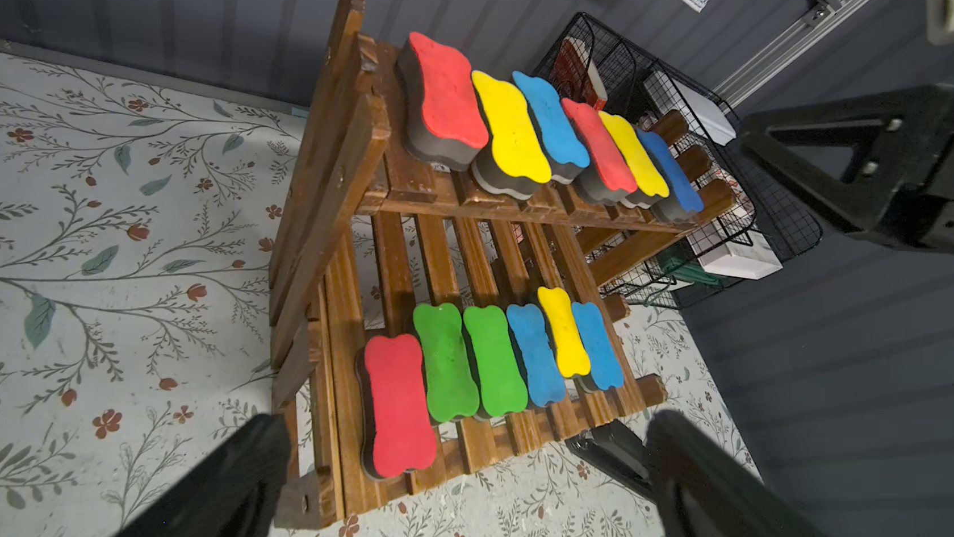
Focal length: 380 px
the top red eraser at pixel (452, 113) depth along approach from the fingertips ... 119 mm.
the blue eraser at pixel (547, 388) depth along approach from the fingertips ... 129 mm.
the bottom red eraser at pixel (399, 445) depth along approach from the fingertips ... 68 mm.
jaw alignment to the bottom red eraser at pixel (399, 445) ... 33 mm left / 107 mm down.
